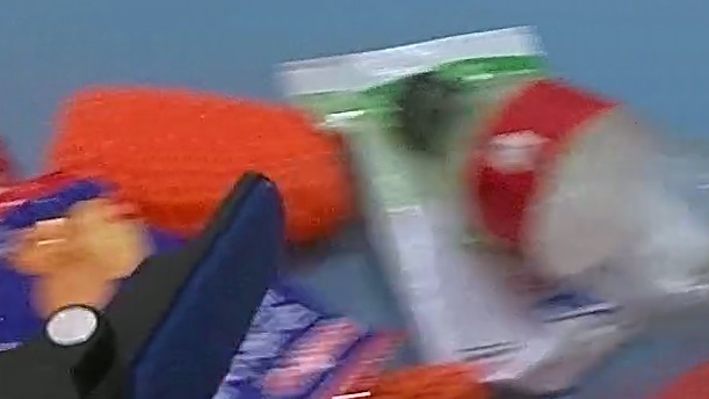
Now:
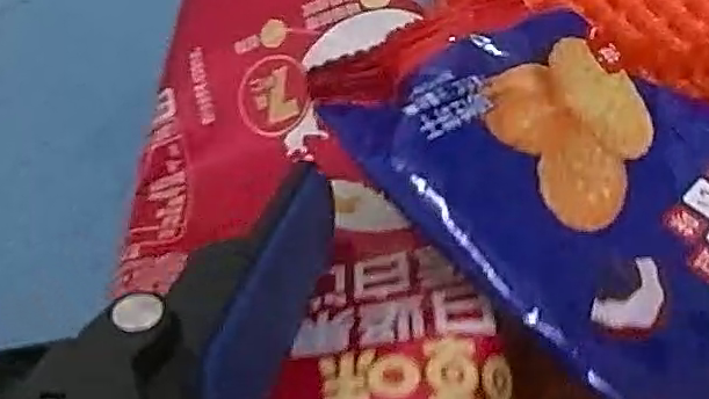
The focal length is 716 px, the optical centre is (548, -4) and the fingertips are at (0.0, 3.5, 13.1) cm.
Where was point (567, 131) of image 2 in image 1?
[70, 262]
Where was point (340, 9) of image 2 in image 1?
out of view
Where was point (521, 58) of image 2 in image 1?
[49, 215]
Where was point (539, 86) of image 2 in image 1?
[61, 233]
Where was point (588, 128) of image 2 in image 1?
[89, 260]
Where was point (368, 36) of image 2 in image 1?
out of view
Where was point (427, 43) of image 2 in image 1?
out of view
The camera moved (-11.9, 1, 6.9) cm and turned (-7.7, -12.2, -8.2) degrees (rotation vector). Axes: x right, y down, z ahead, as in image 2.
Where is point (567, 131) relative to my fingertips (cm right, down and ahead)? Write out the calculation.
Match in image 1: (70, 262)
Lens distortion: too large to triangulate
Estimated depth: about 13.7 cm
Right of the camera = (x - centre x) * depth / focal length = (567 - 548) * 13.7 / 716 = 0.4 cm
Down from the camera = (y - centre y) * depth / focal length = (131 - (-4)) * 13.7 / 716 = 2.6 cm
From the fingertips = (right, down, depth) - fingertips = (0.4, 2.6, 13.7) - (0.0, 3.5, 13.1) = (0.4, -0.9, 0.6) cm
If I closed now, would that point be between the fingertips? maybe
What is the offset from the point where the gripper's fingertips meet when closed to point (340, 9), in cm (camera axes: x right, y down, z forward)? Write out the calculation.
Match in image 1: out of view, so can't triangulate
Estimated depth: about 14.7 cm
Right of the camera = (x - centre x) * depth / focal length = (340 - 548) * 14.7 / 716 = -4.3 cm
Down from the camera = (y - centre y) * depth / focal length = (9 - (-4)) * 14.7 / 716 = 0.3 cm
From the fingertips = (right, down, depth) - fingertips = (-4.3, 0.3, 14.7) - (0.0, 3.5, 13.1) = (-4.3, -3.2, 1.6) cm
If I closed now, would that point be between the fingertips? no
